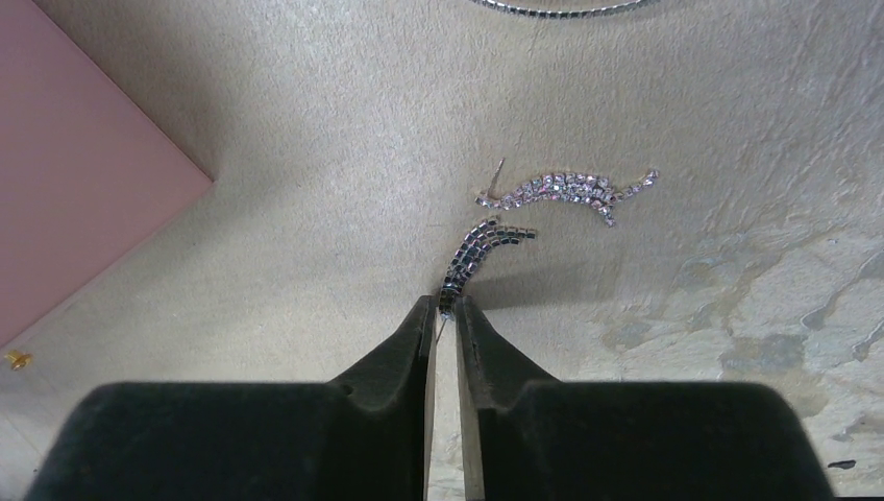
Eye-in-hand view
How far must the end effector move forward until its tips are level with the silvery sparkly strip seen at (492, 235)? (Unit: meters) 0.009 m
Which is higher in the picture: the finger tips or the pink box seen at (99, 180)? The pink box seen at (99, 180)
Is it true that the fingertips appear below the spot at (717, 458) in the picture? No
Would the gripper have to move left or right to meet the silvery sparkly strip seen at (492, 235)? Right
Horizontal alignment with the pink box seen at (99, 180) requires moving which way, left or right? Left
